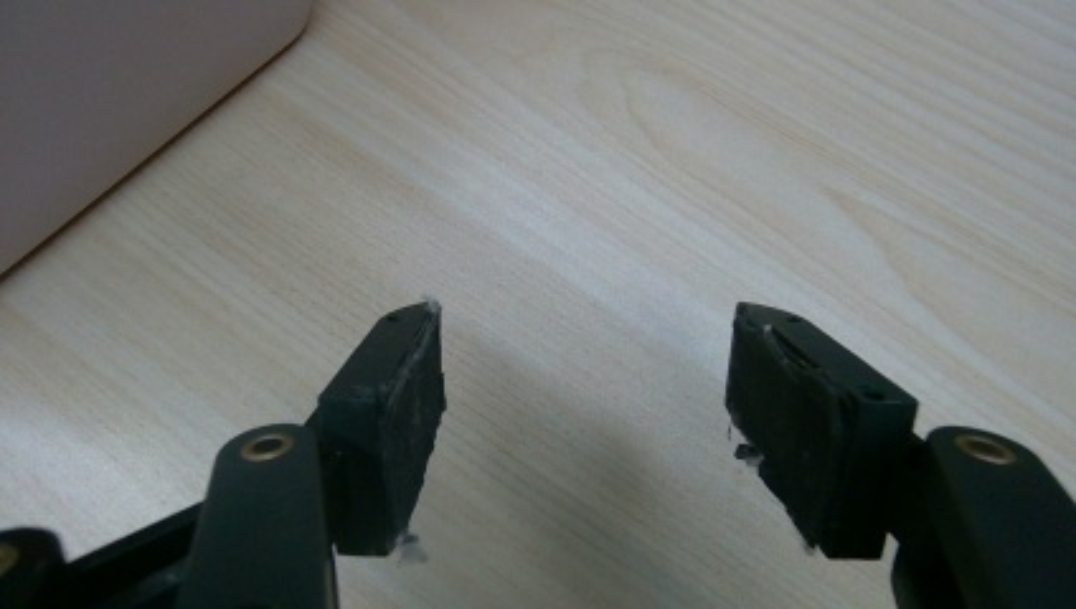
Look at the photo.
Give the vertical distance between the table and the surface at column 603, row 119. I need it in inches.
Its height is 0.0 inches.
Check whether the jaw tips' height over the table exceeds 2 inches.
no
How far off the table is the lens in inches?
The camera is at 5.1 inches.
